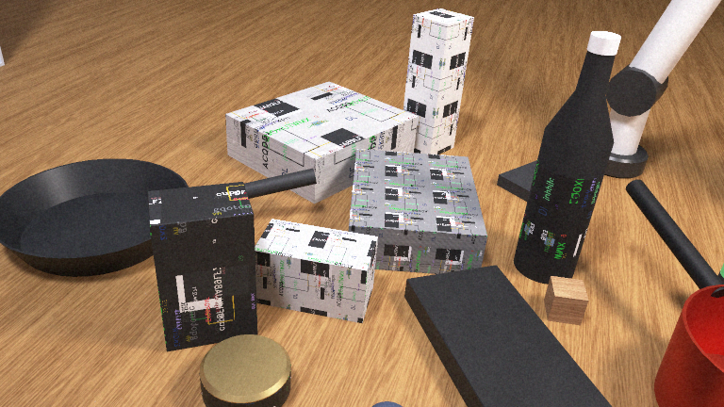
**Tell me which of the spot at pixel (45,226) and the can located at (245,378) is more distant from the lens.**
the spot at pixel (45,226)

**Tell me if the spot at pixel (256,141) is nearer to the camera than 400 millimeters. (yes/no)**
no

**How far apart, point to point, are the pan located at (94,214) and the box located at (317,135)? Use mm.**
332 millimeters

